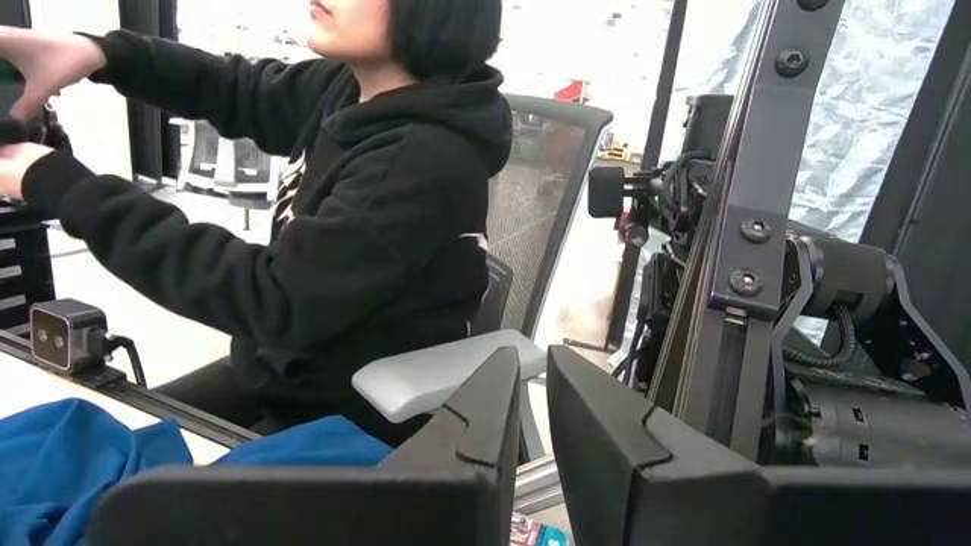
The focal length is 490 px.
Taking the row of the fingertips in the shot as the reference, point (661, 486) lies below it.
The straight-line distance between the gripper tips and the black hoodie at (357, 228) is 13.4 in.
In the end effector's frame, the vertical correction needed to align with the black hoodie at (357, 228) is 1.9 in down.
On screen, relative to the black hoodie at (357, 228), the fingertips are lower.
